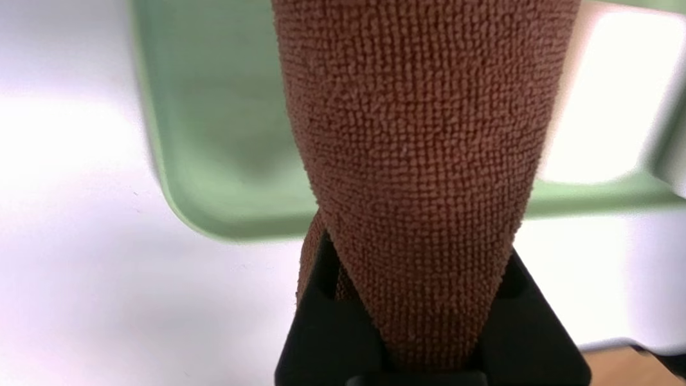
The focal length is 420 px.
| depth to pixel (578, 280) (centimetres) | 29.2 |
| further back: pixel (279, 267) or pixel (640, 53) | pixel (279, 267) |
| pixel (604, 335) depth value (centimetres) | 33.2 |
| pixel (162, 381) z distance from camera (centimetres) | 26.8 |
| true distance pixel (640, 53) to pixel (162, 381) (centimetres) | 32.0 |
